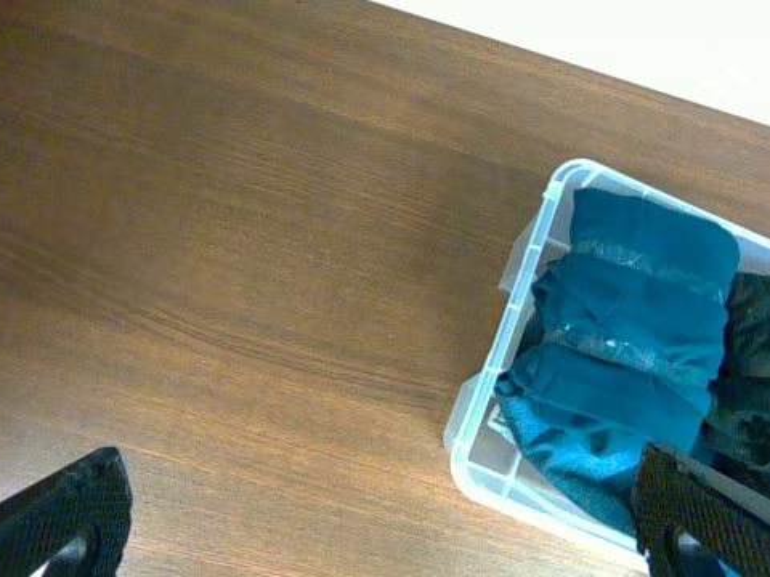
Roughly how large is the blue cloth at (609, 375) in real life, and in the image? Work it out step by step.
Real span: about 24.2 cm
Edges: (566, 493), (671, 210)
Span in pixels = sqrt((671 - 566)^2 + (493 - 210)^2) = 302 px
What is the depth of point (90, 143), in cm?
52.1
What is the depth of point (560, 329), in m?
0.394
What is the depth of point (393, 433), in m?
0.493
